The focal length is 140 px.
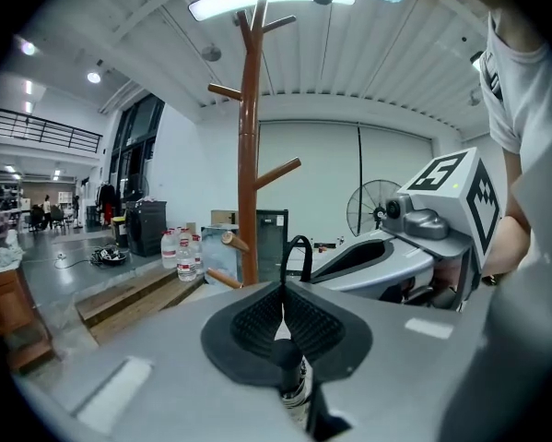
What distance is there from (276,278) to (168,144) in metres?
3.099

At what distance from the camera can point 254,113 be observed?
0.654ft

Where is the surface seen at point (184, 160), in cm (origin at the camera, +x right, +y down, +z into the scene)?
(-163.8, -107.3, 211.8)

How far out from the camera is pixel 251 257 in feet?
0.810

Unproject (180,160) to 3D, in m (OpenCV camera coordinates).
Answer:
(-1.755, -1.093, 2.133)

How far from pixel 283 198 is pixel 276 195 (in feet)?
0.429

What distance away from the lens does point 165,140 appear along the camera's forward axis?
2.156 meters

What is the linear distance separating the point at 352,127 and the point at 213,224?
2686 millimetres

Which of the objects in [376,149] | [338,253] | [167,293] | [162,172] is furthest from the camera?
[162,172]

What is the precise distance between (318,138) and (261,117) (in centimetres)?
100.7

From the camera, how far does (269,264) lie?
139.1cm

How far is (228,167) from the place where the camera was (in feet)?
6.617

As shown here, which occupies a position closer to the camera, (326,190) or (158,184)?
(326,190)

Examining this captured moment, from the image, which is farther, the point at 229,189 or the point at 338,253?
the point at 229,189

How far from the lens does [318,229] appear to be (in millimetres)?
2099

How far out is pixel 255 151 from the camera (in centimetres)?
21.7

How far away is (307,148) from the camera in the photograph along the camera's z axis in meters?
1.989
